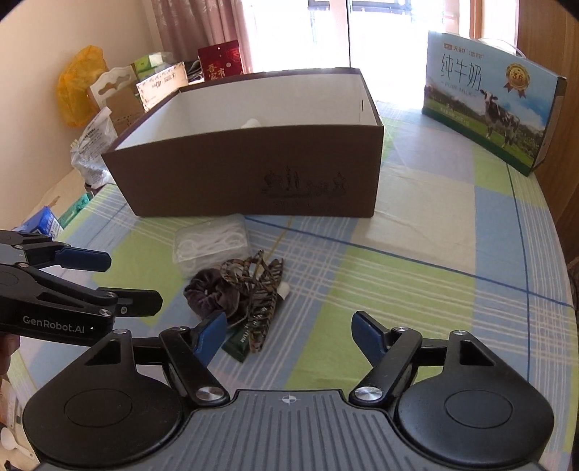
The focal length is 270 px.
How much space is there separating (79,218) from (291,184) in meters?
0.417

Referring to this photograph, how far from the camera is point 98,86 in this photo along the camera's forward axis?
98.1cm

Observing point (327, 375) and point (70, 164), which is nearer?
point (327, 375)

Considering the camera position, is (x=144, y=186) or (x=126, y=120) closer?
(x=144, y=186)

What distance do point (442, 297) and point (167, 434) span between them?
0.260 m

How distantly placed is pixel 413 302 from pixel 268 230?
7.11 inches

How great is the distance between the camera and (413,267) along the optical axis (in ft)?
0.854

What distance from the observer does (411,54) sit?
3.753 feet

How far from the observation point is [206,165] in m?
0.278

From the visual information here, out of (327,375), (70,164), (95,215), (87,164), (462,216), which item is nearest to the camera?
(327,375)

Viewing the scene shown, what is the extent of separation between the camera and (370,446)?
0.041 meters

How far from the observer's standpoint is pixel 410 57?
1.162 m

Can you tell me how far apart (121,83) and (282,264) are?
1.605 m

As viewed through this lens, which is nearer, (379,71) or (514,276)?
(514,276)

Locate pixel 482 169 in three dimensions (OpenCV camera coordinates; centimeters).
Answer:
(32.5, -13.6, 35.1)

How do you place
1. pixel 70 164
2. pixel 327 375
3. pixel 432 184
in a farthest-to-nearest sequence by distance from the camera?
pixel 70 164, pixel 432 184, pixel 327 375

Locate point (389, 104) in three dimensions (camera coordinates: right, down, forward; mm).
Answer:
(235, -340, 531)

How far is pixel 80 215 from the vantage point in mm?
405

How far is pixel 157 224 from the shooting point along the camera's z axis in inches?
13.93

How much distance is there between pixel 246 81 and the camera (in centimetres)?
40.8

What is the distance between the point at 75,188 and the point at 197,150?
1.354 meters

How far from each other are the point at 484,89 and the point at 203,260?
531 millimetres

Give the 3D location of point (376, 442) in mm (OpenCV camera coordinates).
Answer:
(17, 38, 42)
